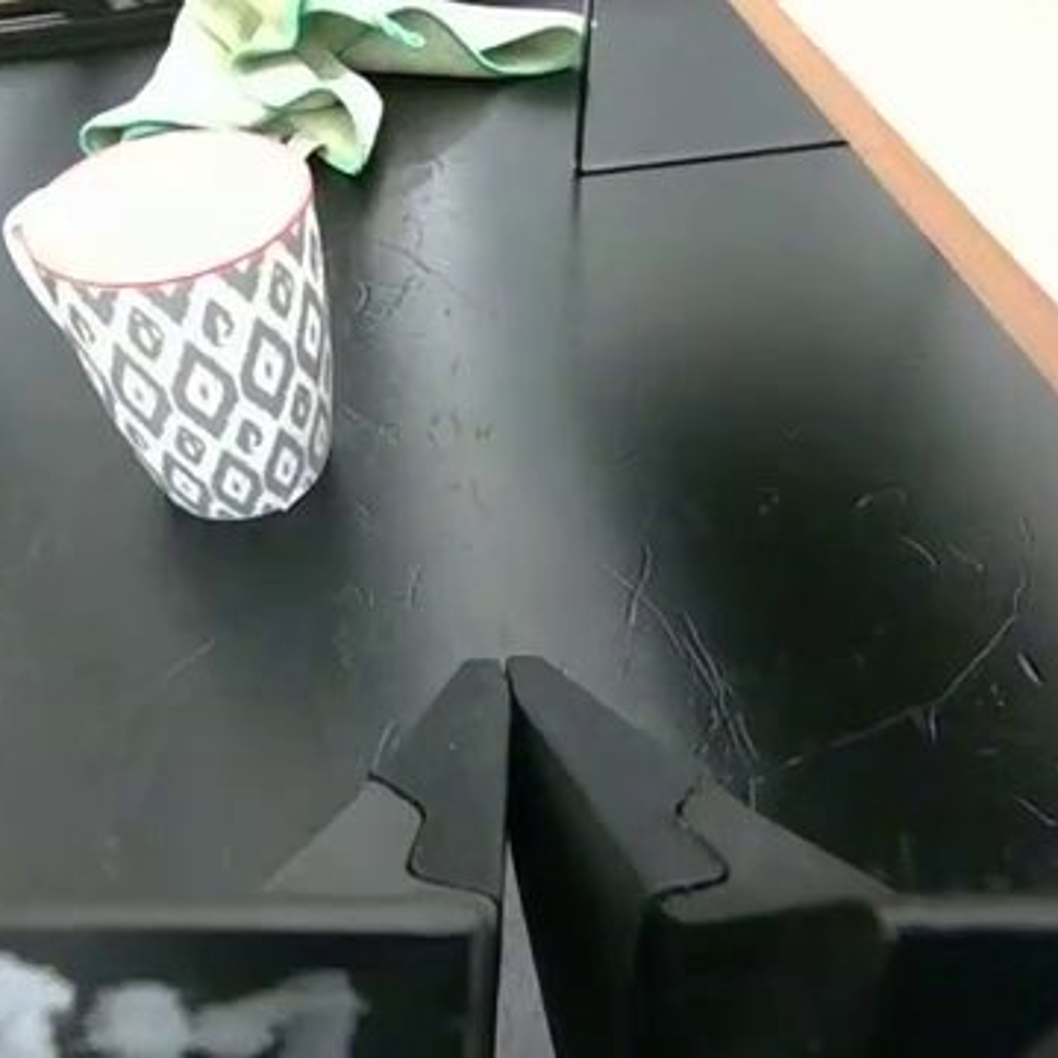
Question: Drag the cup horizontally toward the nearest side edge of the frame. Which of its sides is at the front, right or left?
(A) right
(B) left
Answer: B

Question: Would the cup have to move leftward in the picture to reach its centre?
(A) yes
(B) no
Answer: B

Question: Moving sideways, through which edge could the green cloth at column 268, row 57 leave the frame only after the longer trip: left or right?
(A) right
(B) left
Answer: A

